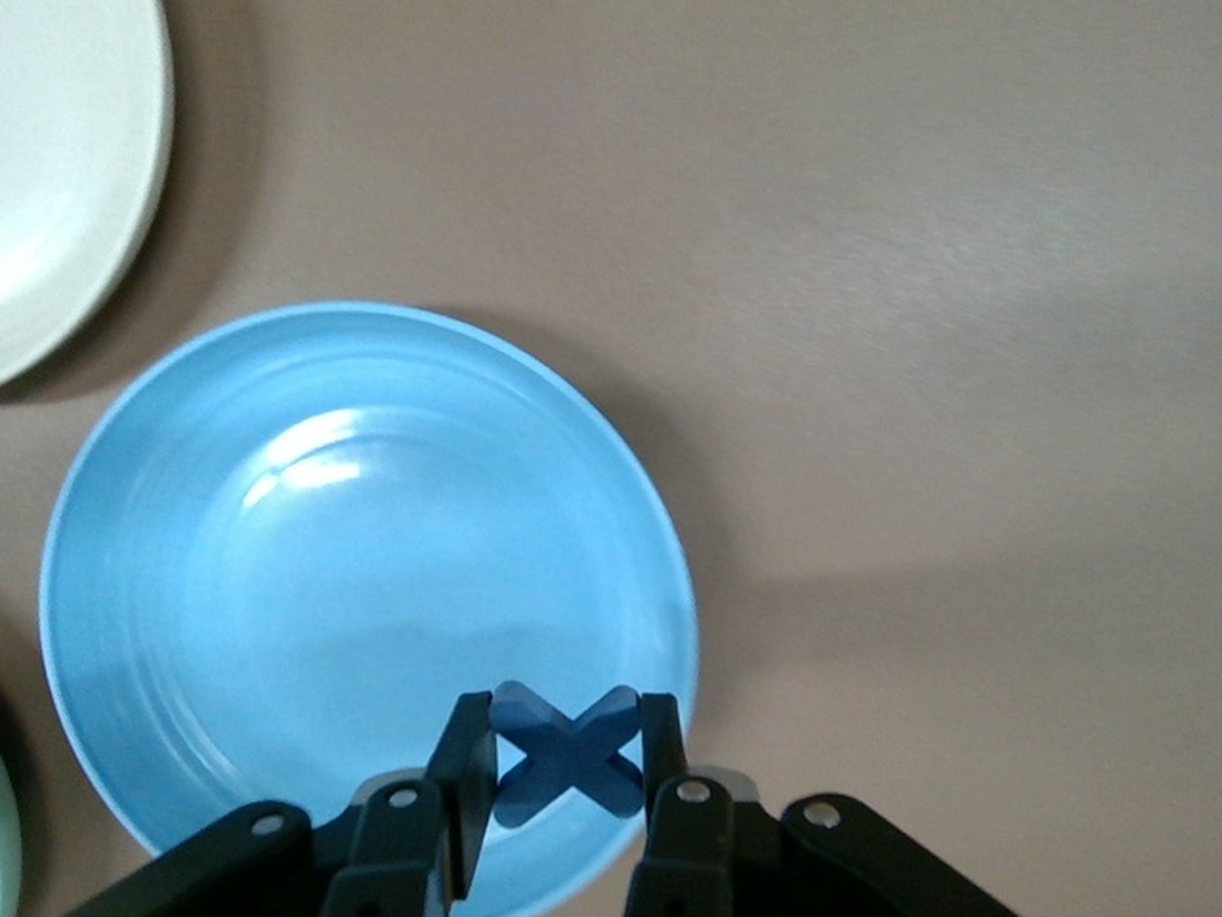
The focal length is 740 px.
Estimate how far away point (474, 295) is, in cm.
22.9
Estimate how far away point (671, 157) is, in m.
0.219
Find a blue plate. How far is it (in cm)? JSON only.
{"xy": [350, 514], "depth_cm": 23.8}
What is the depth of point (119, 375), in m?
0.241
